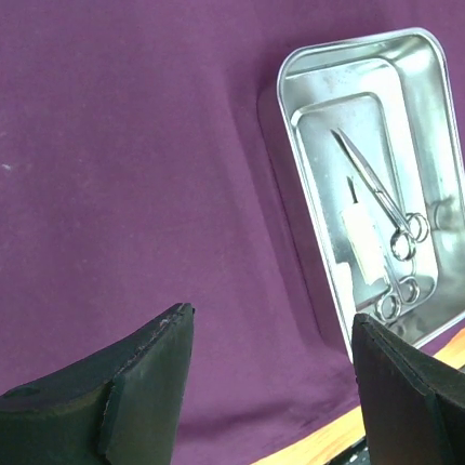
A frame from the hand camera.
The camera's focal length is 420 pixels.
forward gripper travel left to the purple cloth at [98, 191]	11 centimeters
lateral correction for the purple cloth	11 centimeters to the left
